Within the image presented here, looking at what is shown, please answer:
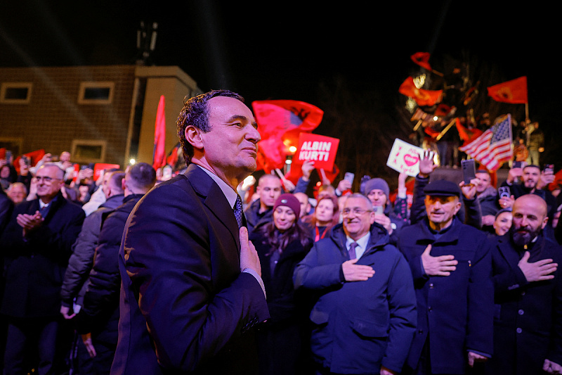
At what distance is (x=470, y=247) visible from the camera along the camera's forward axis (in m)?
3.79

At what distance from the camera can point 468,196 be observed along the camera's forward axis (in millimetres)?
4742

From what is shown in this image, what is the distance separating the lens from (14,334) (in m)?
4.46

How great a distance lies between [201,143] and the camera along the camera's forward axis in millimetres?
1697

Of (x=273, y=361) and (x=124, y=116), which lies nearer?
(x=273, y=361)

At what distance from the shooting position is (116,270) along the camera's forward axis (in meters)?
3.59

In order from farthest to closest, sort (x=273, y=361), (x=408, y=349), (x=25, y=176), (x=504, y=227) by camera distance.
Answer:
(x=25, y=176)
(x=504, y=227)
(x=273, y=361)
(x=408, y=349)

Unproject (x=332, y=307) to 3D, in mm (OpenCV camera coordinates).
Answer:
(514, 1196, 3639)

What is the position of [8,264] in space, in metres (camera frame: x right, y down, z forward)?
(-3.55, 1.01, 4.77)

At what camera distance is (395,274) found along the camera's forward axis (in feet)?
11.8

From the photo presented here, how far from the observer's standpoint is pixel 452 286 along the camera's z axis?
3674mm

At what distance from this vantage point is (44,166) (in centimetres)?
479

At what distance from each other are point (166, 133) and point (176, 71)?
3553 millimetres

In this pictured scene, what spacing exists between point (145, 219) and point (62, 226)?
417 cm

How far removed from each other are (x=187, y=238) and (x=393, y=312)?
2826mm

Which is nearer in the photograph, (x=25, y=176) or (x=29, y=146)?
(x=25, y=176)

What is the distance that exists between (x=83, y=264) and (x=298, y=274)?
2466mm

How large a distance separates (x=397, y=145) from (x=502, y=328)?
4605 millimetres

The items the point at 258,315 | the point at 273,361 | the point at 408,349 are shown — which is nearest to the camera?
the point at 258,315

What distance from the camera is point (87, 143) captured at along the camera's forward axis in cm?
2234

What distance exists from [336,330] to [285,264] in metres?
1.03

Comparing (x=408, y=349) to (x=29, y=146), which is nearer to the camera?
(x=408, y=349)

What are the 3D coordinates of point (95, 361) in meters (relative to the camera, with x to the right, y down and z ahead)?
(-1.95, 1.82, 3.83)
